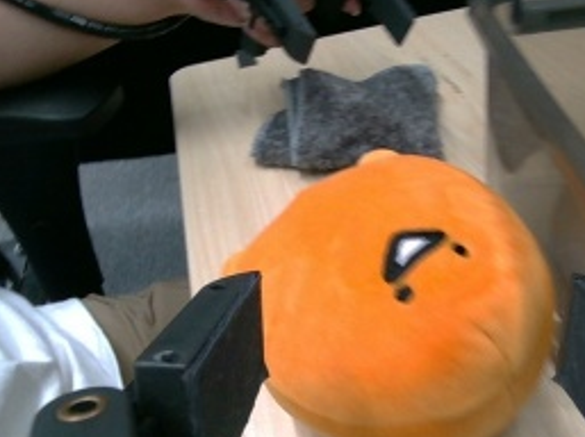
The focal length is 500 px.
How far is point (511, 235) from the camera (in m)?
0.187
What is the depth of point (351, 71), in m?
0.516
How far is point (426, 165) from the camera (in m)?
0.216
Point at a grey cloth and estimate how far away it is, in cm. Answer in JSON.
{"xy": [344, 117], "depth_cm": 37.4}
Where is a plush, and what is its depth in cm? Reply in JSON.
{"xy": [399, 262], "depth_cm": 17.1}
